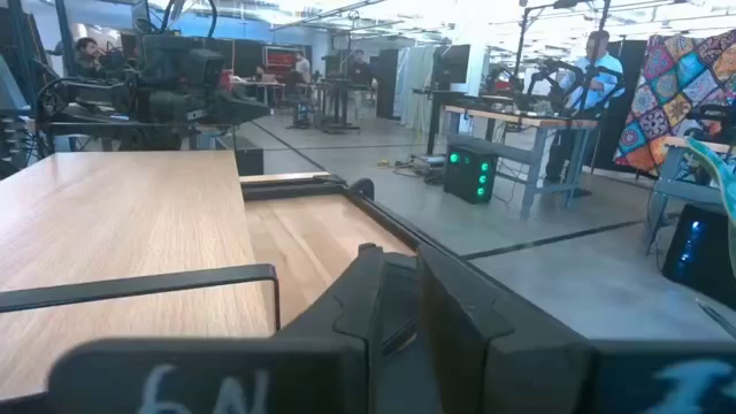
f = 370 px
Prompt: how far away is the surface at (474,29) from the camera in this shot
Response: 457 cm

Prompt: From the surface at (598,106), how far is the surface at (712,285)?
Response: 197 cm

Prompt: Let me know the depth of the surface at (572,314).
Response: 201 cm

Prompt: Depth-wise, the surface at (712,45) or the surface at (712,285): which comes first?
Response: the surface at (712,285)

